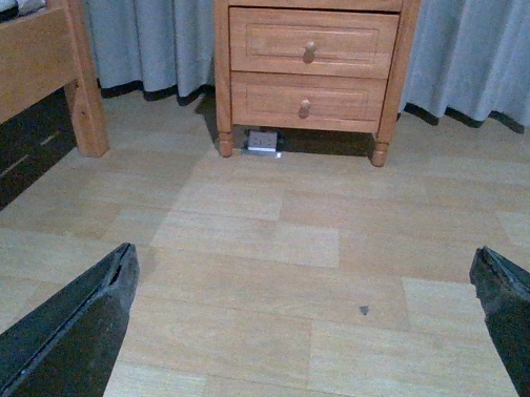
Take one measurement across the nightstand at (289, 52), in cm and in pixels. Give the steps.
Actual size ≈ 42.6 cm
Edges: (216, 48), (407, 60)
Size in the image = √((407 - 216)² + (60 - 48)²) = 191 px
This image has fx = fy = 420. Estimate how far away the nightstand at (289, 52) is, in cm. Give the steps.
Depth = focal length · actual size / size in the image = 420 · 42.6 / 191 = 93.7 cm
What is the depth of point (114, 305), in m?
0.087
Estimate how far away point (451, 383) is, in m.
0.610
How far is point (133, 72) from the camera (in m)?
1.407
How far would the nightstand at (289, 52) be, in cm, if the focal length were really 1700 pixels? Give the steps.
Depth = focal length · actual size / size in the image = 1700 · 42.6 / 191 = 379.2 cm
